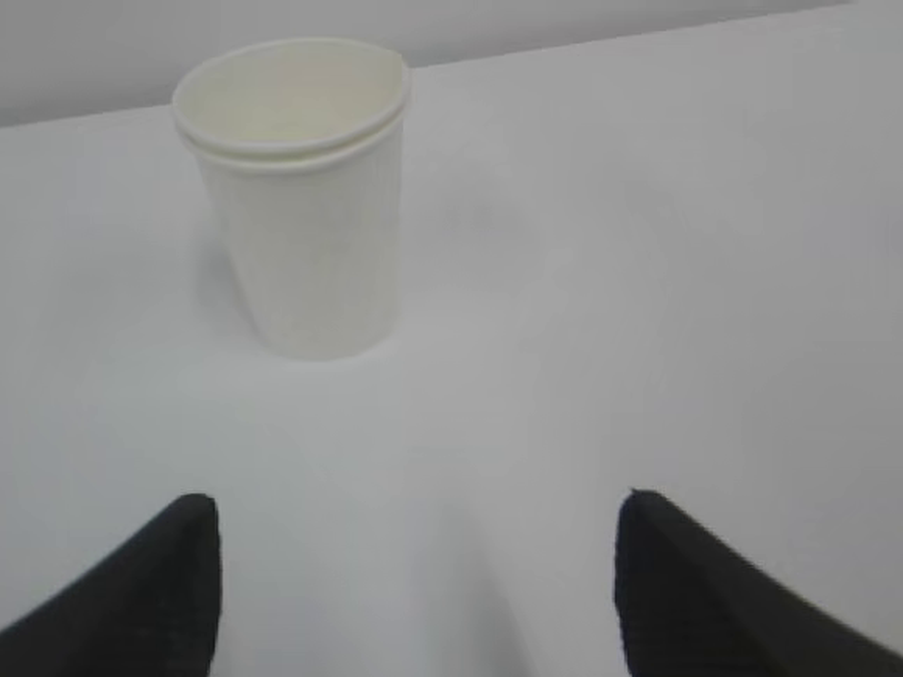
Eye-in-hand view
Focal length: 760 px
breadth of the paper cup near column 299, row 193: 5.6 cm
approx. length of the paper cup near column 299, row 193: 10.1 cm
